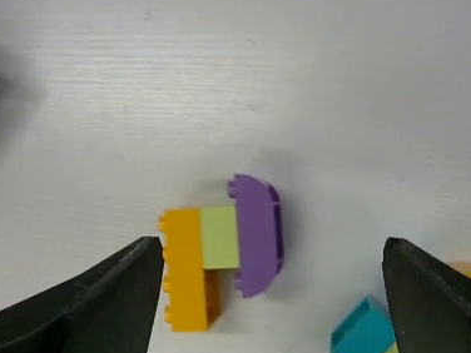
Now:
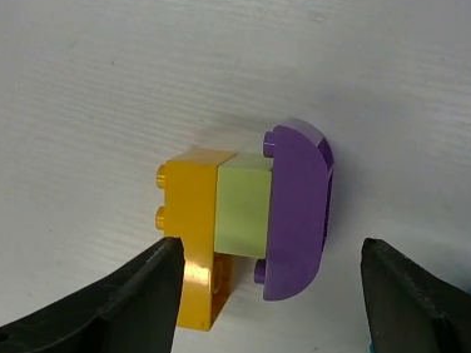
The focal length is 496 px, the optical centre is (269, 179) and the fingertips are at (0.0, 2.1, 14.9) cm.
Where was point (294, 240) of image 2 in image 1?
[258, 251]
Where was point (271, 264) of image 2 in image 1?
[244, 272]
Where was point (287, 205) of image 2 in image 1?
[249, 227]
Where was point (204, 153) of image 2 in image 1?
[189, 207]
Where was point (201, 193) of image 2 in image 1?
[189, 229]
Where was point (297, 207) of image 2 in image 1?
[256, 227]
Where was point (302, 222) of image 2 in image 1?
[261, 236]
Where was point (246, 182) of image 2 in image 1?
[219, 215]
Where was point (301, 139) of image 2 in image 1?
[253, 181]
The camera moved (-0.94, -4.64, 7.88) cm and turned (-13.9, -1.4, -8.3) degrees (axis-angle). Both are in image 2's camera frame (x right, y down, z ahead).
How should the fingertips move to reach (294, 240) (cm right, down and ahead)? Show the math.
In image 1: (258, 251)
Lens distortion: small
With the camera's turn undone = (258, 251) rotated by (13.9, 1.4, 8.3) degrees = (269, 129)
Disparity in y = 129 - 240 = -111 px
Pixels from centre = 129 - 179 = -50 px
Depth = (focal length * move down - pixels from centre * move ahead) / disparity = (496 * (-4.64) - (-50) * 7.88) / (-111) = (-2301.44 - (-394)) / (-111) = -1907.44 / (-111) = 17.2 cm
Right of the camera = (x - centre x) * depth / focal length = (294 - 269) * 17.2 / 496 = 0.9 cm
Down from the camera = (y - centre y) * depth / focal length = (240 - 179) * 17.2 / 496 = 2.1 cm
From the fingertips = (right, down, depth) - fingertips = (0.9, 2.1, 17.2) - (0.0, 2.1, 14.9) = (0.9, 0.0, 2.3) cm
Between the fingers? maybe
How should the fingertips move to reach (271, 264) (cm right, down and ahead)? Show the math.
In image 1: (244, 272)
Lens distortion: small
With the camera's turn undone = (244, 272) rotated by (13.9, 1.4, 8.3) degrees = (252, 147)
Disparity in y = 147 - 264 = -117 px
Pixels from centre = 147 - 179 = -32 px
Depth = (focal length * move down - pixels from centre * move ahead) / disparity = (496 * (-4.64) - (-32) * 7.88) / (-117) = (-2301.44 - (-252.16)) / (-117) = -2049.28 / (-117) = 17.5 cm
Right of the camera = (x - centre x) * depth / focal length = (271 - 269) * 17.5 / 496 = 0.1 cm
Down from the camera = (y - centre y) * depth / focal length = (264 - 179) * 17.5 / 496 = 3.0 cm
From the fingertips = (right, down, depth) - fingertips = (0.1, 3.0, 17.5) - (0.0, 2.1, 14.9) = (0.1, 0.9, 2.6) cm
Between the fingers? no
